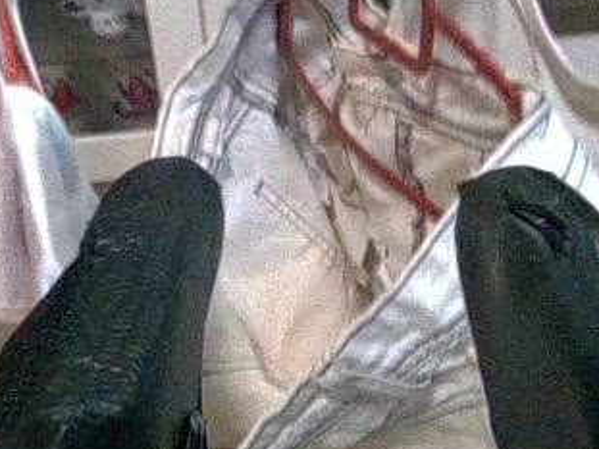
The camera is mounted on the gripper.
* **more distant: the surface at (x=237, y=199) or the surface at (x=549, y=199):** the surface at (x=237, y=199)
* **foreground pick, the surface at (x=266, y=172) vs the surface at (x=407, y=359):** the surface at (x=407, y=359)
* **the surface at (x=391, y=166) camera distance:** 0.368m
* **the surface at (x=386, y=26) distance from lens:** 0.362m
